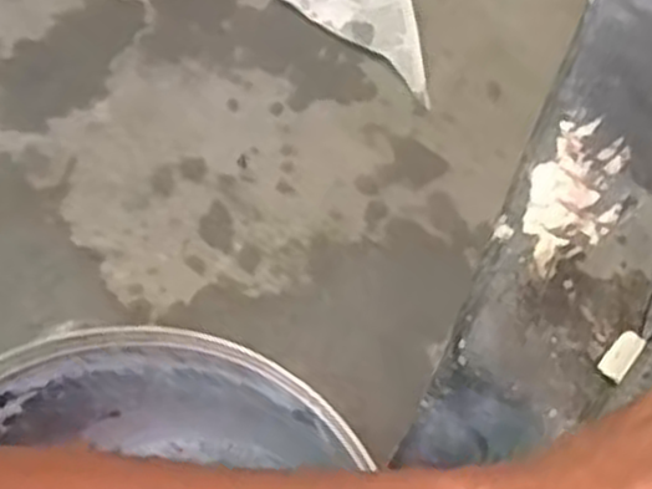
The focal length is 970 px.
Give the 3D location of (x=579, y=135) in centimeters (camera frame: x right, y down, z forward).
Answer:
(12.2, -5.2, 46.7)

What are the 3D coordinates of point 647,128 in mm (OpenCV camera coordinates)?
(160, -57, 479)

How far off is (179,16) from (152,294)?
30.1 centimetres

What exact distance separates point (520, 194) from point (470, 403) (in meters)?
0.100

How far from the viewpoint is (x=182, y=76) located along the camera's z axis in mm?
980

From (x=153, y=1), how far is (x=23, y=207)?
0.828 feet

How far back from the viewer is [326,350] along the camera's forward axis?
849mm

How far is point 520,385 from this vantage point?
0.416m

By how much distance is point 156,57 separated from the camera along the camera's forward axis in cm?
98.6

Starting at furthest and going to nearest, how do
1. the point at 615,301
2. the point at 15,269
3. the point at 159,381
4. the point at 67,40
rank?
the point at 67,40, the point at 15,269, the point at 159,381, the point at 615,301

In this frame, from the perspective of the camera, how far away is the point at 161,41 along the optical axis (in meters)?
0.995

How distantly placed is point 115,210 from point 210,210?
8.9cm

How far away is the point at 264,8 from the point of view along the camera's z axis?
3.299ft

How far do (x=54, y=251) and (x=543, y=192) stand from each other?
57.4 centimetres

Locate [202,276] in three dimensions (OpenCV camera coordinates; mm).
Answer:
(-112, 31, 889)

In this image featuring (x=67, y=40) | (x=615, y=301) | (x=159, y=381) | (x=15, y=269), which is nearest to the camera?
(x=615, y=301)

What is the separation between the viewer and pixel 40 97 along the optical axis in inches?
38.55

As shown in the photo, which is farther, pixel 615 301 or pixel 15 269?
pixel 15 269

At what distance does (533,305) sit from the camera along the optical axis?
0.427 meters

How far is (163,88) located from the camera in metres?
0.977

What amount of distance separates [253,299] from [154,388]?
0.293m

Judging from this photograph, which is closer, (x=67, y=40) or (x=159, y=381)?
(x=159, y=381)
